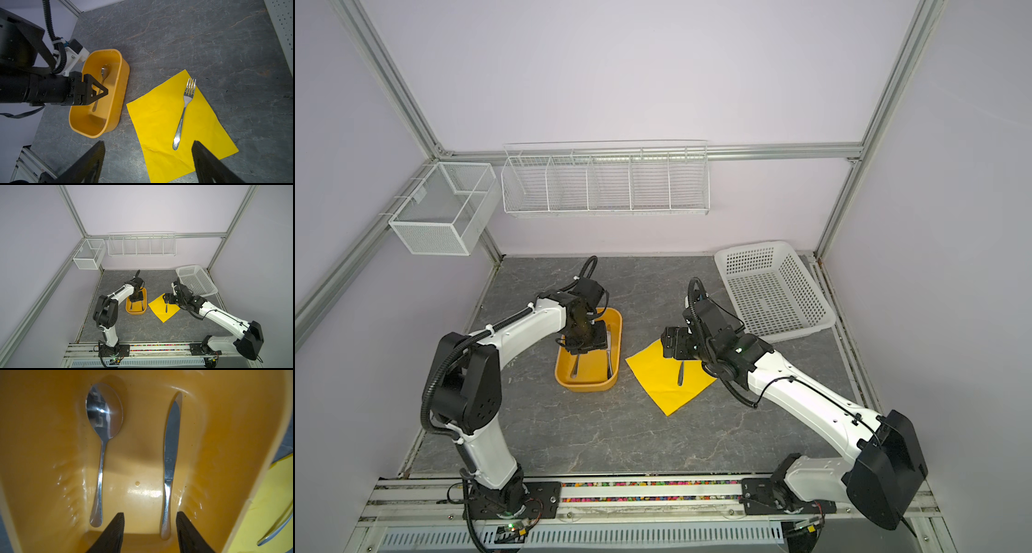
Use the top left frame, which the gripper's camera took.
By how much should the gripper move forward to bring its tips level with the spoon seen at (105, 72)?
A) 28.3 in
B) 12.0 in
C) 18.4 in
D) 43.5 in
B)

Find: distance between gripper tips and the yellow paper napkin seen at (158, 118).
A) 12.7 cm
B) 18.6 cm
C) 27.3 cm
B)

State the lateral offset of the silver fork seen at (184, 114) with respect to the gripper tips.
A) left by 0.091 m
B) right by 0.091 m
B)

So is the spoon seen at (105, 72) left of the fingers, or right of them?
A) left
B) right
A)

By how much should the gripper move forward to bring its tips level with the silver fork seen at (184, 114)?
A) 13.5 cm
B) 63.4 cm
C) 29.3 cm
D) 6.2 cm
A)

